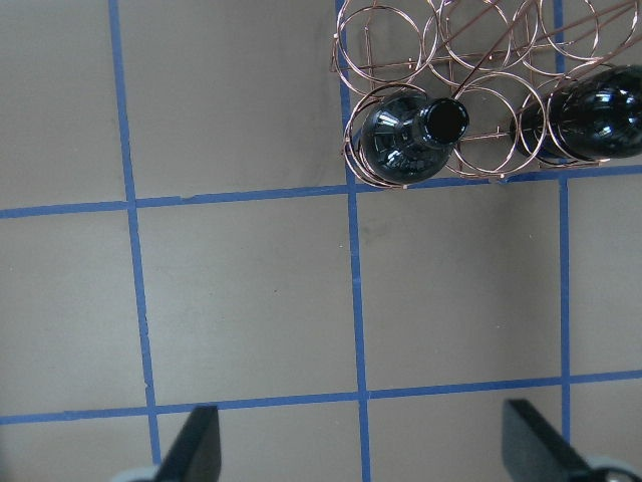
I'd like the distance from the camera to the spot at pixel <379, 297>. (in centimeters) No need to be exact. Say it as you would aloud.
fifty-three centimetres

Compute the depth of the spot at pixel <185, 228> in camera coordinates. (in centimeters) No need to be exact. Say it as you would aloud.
fifty-two centimetres

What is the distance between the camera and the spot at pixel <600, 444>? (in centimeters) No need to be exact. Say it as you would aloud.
fifty-five centimetres

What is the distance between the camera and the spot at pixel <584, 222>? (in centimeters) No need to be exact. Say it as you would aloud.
fifty-two centimetres

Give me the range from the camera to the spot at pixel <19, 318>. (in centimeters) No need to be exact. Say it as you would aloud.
fifty-two centimetres

